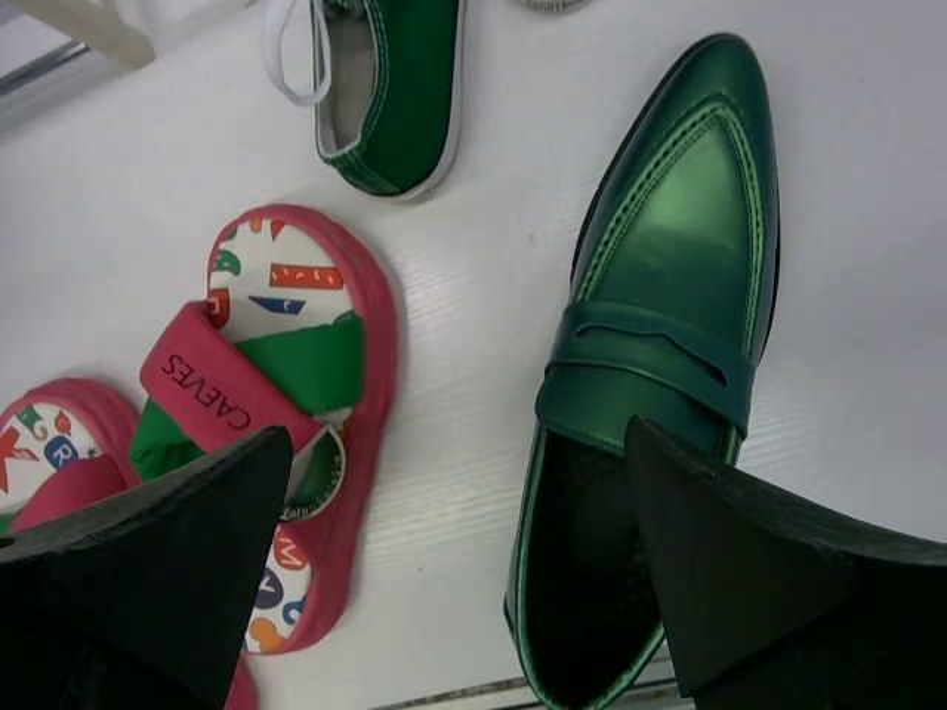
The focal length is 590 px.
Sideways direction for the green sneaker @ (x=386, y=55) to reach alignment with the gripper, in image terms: right.
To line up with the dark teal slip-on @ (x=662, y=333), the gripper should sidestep right.
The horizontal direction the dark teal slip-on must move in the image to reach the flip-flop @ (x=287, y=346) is left.
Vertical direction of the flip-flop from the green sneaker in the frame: down
